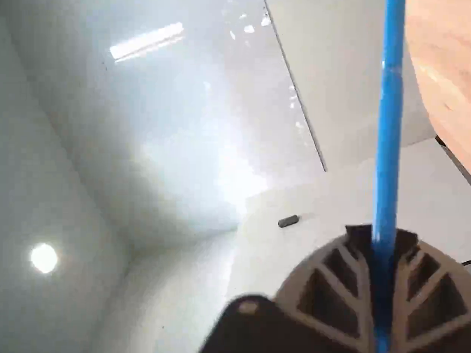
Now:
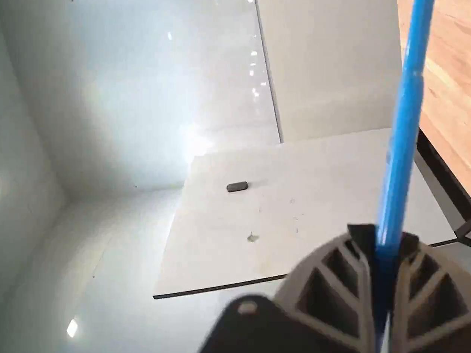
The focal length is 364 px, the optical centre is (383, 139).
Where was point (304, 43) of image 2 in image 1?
[332, 71]
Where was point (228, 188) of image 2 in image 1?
[279, 224]
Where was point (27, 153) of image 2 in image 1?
[86, 218]
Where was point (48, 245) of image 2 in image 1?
[117, 302]
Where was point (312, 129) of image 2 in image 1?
[353, 153]
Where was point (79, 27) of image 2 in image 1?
[117, 93]
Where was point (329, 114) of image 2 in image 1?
[367, 135]
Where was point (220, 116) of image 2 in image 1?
[263, 155]
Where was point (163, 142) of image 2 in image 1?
[214, 188]
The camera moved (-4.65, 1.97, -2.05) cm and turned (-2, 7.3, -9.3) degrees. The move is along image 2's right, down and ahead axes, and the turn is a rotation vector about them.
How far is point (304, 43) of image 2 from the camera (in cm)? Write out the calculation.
Match in image 1: (332, 71)
Lens distortion: small
Corrected for the turn = (332, 71) rotated by (2, -7.3, 9.3) degrees = (296, 45)
Parallax in x = 296 − 304 = -8 px, too small to triangulate
Estimated depth ≈ 250.2 cm
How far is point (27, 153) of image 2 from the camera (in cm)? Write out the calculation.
Match in image 1: (86, 218)
Lens distortion: too large to triangulate
Estimated depth ≈ 208.1 cm
